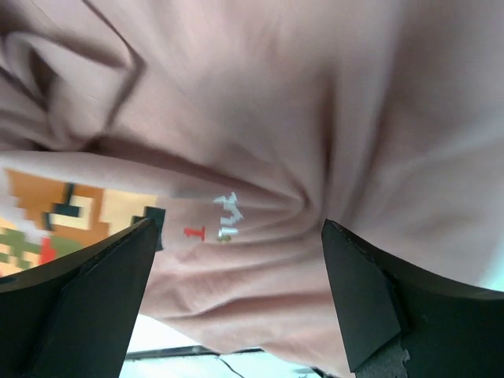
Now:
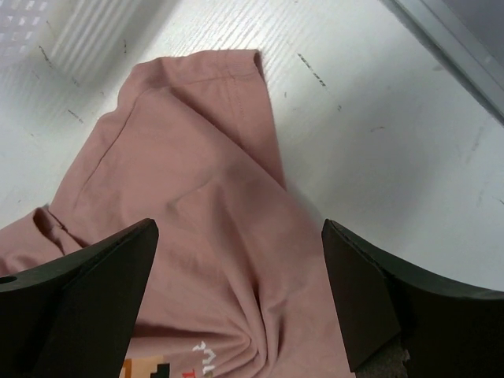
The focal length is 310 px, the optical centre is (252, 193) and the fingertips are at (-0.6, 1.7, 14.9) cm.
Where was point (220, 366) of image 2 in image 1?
[245, 232]
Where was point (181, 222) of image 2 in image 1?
out of view
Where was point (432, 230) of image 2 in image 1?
out of view
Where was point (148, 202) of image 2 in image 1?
out of view
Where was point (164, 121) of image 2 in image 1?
out of view
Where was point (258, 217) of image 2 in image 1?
out of view
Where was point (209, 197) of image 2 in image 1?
out of view
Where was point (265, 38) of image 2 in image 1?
out of view
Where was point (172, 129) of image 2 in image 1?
out of view
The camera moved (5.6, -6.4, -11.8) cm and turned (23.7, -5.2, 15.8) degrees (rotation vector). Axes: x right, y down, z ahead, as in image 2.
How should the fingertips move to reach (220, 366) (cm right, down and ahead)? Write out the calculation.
Match in image 1: (245, 232)
Lens distortion: small
Without the rotation = (245, 232) rotated by (-23.7, 5.2, -15.8) degrees = (307, 373)
Parallax in x = 307 − 220 = 87 px
Pixels from centre = 307 − 252 = 55 px
Depth = (focal length × move right − pixels from centre × move ahead) ÷ parallax = (310 × 5.6 − 55 × (-11.8)) ÷ 87 = (1736 − (-649)) ÷ 87 = 2385 ÷ 87 = 27.4 cm
Right of the camera ≈ -2.9 cm
Down from the camera ≈ 15.4 cm
From the fingertips = (right, down, depth) − fingertips = (-2.9, 15.4, 27.4) − (-0.6, 1.7, 14.9) = (-2.3, 13.7, 12.5) cm
Would closing now pinch that exact spot? no
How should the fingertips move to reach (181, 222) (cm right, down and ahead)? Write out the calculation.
Match in image 1: out of view, so can't triangulate
Depth by eye ≈ 24.2 cm
Right of the camera = (x − centre x) × depth ÷ focal length = (181 − 252) × 24.2 ÷ 310 = -5.5 cm
Down from the camera = (y − centre y) × depth ÷ focal length = (222 − 193) × 24.2 ÷ 310 = 2.3 cm
From the fingertips = (right, down, depth) − fingertips = (-5.5, 2.3, 24.2) − (-0.6, 1.7, 14.9) = (-4.9, 0.6, 9.3) cm
Would closing now pinch that exact spot? no
